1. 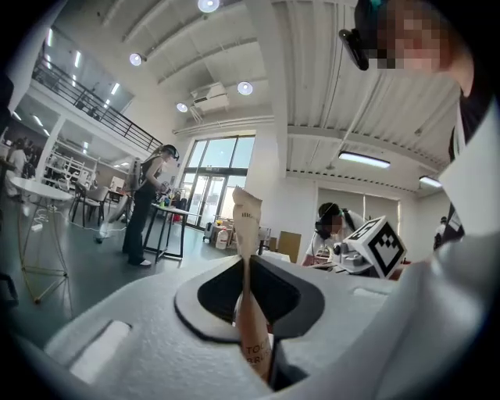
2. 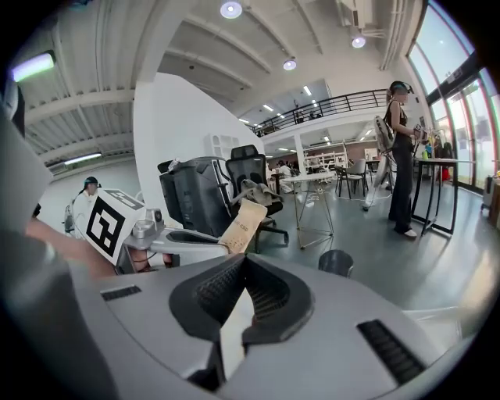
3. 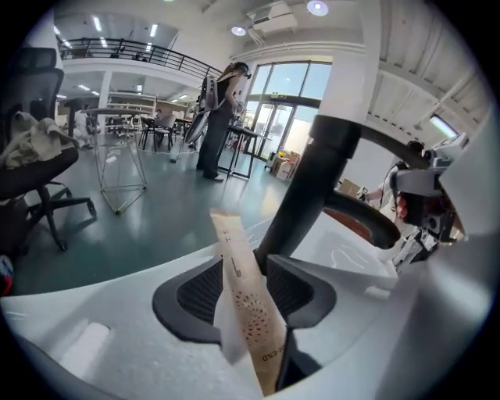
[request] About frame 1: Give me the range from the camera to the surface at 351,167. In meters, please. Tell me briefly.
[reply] Approximately 2.51m.
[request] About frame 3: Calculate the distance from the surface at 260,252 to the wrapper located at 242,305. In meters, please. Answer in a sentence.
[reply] The distance is about 0.06m.
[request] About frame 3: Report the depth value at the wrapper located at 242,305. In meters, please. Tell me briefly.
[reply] Estimated at 0.09m.
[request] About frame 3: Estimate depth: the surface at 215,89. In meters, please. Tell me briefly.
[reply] 1.02m.
